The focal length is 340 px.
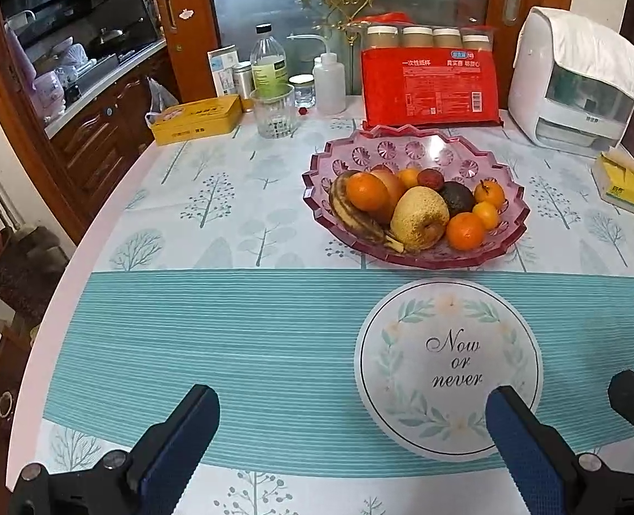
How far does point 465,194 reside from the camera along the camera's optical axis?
0.385 m

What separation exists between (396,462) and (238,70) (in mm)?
739

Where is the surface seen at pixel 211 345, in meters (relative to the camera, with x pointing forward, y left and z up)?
(0.346, 0.116, -0.093)

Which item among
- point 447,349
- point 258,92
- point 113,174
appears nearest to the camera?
point 447,349

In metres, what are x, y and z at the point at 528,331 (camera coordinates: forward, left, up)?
(0.319, -0.236, -0.078)

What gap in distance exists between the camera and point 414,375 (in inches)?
11.99

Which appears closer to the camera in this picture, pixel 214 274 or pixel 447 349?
pixel 447 349

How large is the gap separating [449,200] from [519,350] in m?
0.193

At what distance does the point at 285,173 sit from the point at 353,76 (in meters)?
0.386

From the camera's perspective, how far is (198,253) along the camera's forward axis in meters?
0.437

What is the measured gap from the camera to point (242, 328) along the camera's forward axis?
35.7 cm

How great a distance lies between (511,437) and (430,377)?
0.237m

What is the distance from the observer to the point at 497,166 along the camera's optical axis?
0.407 m

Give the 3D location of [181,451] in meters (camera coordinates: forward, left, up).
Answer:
(0.081, 0.041, -0.054)

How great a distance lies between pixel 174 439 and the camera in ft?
0.258

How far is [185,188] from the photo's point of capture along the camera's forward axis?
1.765 feet

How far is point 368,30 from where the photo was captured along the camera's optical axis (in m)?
0.500

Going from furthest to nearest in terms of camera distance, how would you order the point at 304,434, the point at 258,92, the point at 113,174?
the point at 113,174 > the point at 258,92 > the point at 304,434

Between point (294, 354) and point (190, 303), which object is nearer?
point (294, 354)

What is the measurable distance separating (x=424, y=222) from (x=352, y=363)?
16.8 centimetres

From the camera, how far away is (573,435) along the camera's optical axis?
0.769 ft

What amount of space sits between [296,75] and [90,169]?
1.133m

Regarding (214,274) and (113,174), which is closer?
(214,274)
